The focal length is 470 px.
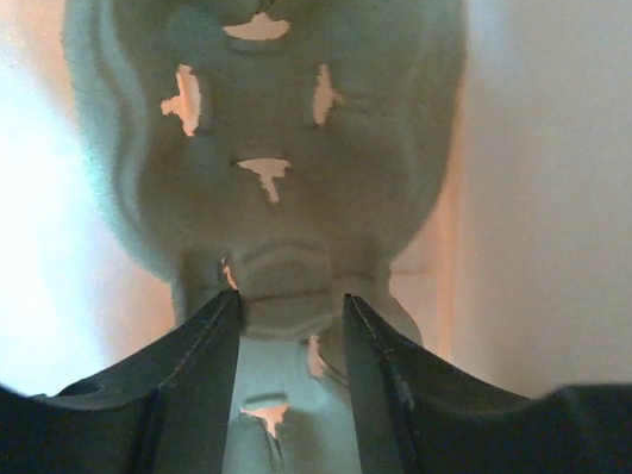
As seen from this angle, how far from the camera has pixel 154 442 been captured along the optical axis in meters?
0.06

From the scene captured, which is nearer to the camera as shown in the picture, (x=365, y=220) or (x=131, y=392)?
(x=131, y=392)

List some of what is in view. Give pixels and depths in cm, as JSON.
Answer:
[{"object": "grey moulded pulp cup carrier", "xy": [268, 133], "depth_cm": 15.6}]

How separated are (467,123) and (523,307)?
0.10 m

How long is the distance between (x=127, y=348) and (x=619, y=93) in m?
0.26

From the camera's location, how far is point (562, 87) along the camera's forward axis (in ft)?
0.65

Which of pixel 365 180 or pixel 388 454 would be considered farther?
pixel 365 180

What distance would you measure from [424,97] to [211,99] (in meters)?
0.07

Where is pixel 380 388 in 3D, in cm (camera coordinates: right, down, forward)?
(1.2, 2.7, 8.5)

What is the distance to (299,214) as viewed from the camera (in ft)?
0.48

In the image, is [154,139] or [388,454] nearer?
[388,454]

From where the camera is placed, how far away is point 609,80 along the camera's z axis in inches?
7.64

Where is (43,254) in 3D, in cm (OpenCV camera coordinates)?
(-13.7, 0.9, 22.7)

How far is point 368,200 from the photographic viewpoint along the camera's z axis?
0.15m

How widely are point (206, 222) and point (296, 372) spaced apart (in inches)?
2.32

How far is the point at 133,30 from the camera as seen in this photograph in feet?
0.40

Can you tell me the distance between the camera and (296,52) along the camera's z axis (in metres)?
0.15

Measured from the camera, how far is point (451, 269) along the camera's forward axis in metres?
0.23
